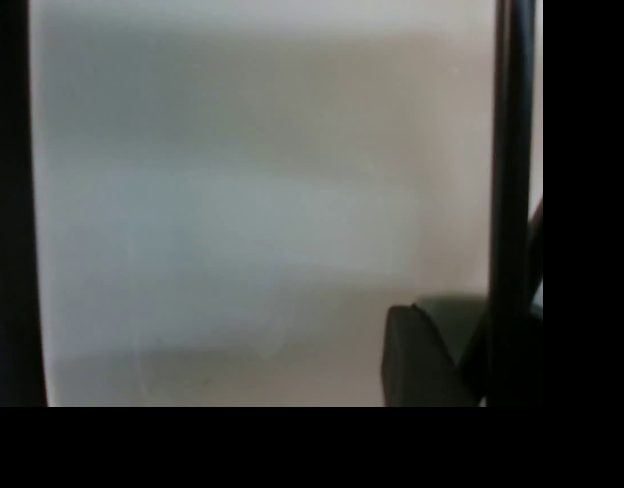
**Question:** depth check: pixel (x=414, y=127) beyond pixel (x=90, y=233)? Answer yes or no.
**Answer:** no

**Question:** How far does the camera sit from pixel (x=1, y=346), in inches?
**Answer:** 5.3 inches

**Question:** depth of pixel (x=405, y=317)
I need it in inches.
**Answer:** 4.5 inches

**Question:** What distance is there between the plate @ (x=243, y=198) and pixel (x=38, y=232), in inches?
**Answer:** 2.1 inches

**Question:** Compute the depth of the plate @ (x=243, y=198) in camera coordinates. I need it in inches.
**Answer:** 4.7 inches

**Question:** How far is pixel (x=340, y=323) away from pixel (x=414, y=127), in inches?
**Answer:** 2.1 inches

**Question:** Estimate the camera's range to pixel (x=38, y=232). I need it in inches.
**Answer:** 5.1 inches

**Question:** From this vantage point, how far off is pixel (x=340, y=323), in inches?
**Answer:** 5.1 inches

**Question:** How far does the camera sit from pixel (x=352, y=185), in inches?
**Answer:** 4.5 inches

